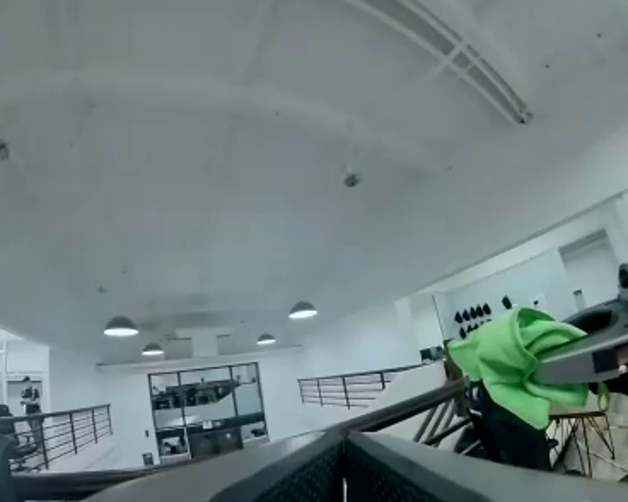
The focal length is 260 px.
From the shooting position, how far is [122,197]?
9.131 ft

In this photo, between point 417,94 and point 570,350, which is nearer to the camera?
point 570,350

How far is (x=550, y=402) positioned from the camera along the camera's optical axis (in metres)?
0.131

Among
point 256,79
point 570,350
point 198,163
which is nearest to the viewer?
point 570,350

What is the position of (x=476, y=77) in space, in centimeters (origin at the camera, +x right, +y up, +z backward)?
(150.2, 175.8, -206.5)

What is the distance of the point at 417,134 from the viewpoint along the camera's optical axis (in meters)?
2.914

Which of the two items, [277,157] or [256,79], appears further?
[277,157]

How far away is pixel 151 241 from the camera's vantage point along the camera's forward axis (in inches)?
136.48

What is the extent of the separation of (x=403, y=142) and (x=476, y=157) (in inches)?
39.55

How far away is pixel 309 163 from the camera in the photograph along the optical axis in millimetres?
3104

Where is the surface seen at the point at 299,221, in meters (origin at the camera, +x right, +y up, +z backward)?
(-0.216, 0.445, -3.872)

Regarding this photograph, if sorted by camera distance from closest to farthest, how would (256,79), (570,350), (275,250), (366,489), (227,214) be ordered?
(366,489) → (570,350) → (256,79) → (227,214) → (275,250)

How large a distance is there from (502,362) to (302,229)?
153.51 inches

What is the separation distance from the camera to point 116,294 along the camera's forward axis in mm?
4010

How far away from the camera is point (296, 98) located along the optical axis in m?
2.410

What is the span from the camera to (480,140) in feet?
9.677

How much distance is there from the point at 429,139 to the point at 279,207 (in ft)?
6.974

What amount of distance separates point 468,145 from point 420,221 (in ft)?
4.018

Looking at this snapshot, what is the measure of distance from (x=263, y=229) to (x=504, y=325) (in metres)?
3.813

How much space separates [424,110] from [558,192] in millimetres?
1723

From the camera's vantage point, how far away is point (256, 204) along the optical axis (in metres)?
3.459

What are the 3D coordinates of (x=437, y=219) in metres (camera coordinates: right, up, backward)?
(1.681, 0.477, -3.341)
